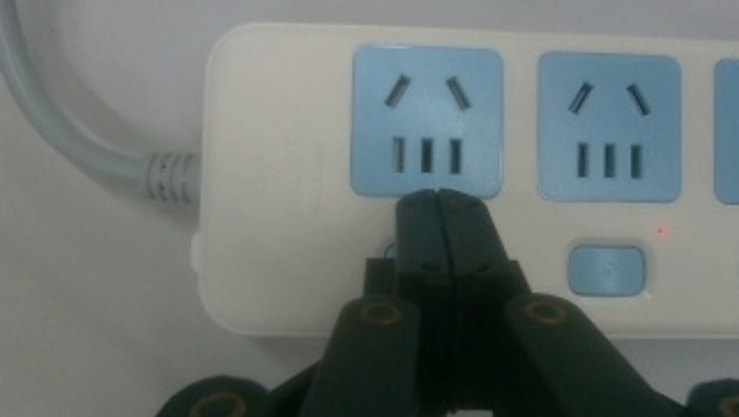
distance the spot at (613, 316) and the spot at (54, 372)
A: 0.303 metres
B: 0.145 metres
C: 0.070 metres
-> B
In the actual world, the spot at (116, 5) is how far from the spot at (565, 141)?
A: 0.042 metres
B: 0.127 metres
C: 0.024 metres
D: 0.073 metres
-> B
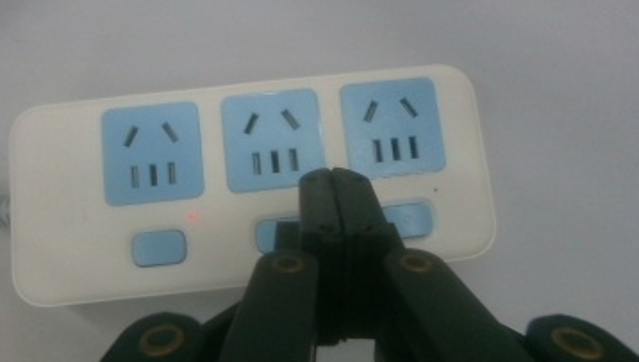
distance the spot at (454, 189) and the spot at (266, 186)
A: 0.064 metres
B: 0.012 metres
C: 0.036 metres
D: 0.021 metres
-> A
In the actual world, the spot at (454, 264) is how far from the spot at (381, 29)?
A: 0.062 metres
B: 0.107 metres
-> B
